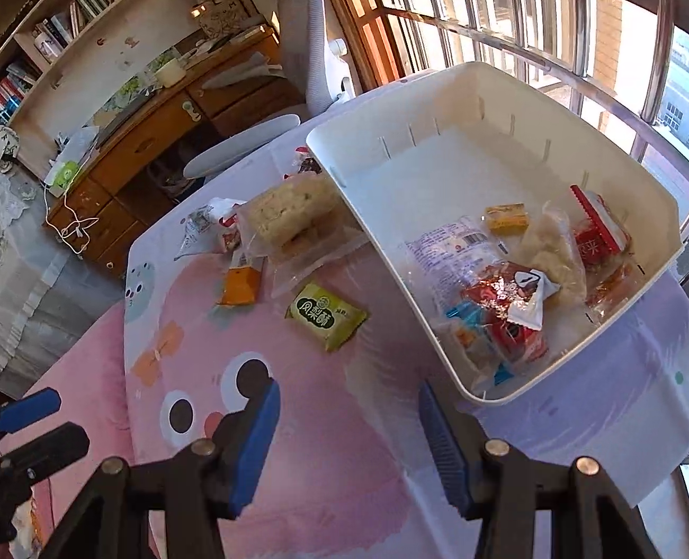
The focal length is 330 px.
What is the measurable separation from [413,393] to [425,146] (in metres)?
0.30

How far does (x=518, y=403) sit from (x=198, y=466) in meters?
0.24

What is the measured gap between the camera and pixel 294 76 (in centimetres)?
80.6

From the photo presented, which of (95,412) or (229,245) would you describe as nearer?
(229,245)

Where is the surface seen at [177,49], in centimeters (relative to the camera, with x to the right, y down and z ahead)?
(-77.0, -108.1, 106.8)

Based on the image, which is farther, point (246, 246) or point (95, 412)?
point (95, 412)

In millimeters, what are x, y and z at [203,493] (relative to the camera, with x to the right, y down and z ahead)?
(-33, 49, 58)

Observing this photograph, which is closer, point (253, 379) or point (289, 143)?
point (253, 379)

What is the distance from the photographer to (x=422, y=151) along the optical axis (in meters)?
0.38

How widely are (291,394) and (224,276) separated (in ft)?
0.61

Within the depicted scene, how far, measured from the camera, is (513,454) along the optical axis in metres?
0.07

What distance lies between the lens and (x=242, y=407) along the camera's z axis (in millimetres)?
301

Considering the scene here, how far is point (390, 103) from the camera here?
33.3 centimetres

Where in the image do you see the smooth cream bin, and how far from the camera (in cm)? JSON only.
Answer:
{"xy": [445, 170], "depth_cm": 35.2}

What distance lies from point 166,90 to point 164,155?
1.744 feet

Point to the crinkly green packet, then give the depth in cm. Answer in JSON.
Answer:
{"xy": [327, 315], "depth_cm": 29.6}

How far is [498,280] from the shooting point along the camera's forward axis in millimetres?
202

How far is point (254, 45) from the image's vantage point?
82.4 centimetres

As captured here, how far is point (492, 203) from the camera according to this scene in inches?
12.26
